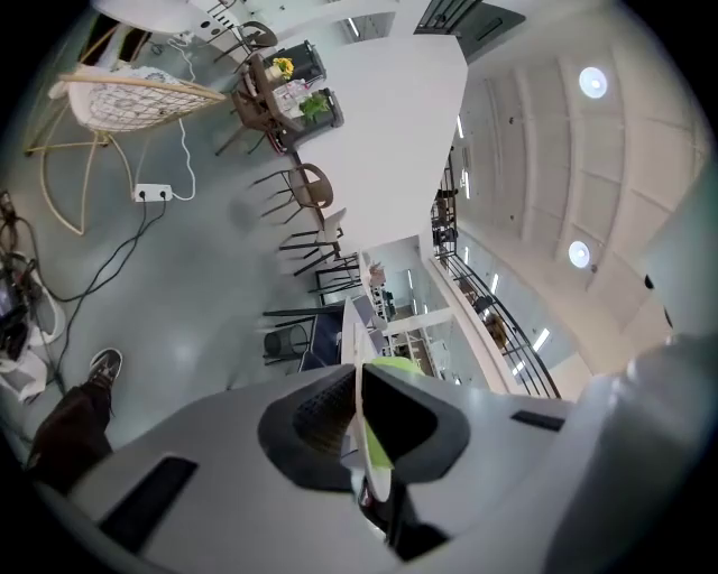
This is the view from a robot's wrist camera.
Measured from the camera, the spot at (449, 202) is four hundred sixty-five centimetres away.
Between the spot at (288, 133) and the spot at (404, 185), the lens is nearest to the spot at (288, 133).
The spot at (407, 167) lies at roughly two hundred sixty-five centimetres from the camera.
The distance from the camera to the spot at (279, 306) comes out to one hundred fifty-four centimetres.
From the viewpoint of this photo, the spot at (348, 234) is three hundred forty-nine centimetres away.
The spot at (473, 338) is at a depth of three hundred three centimetres.
Measured point to point, the spot at (404, 185) and the spot at (473, 338) are three hundred thirty-five centimetres apart.
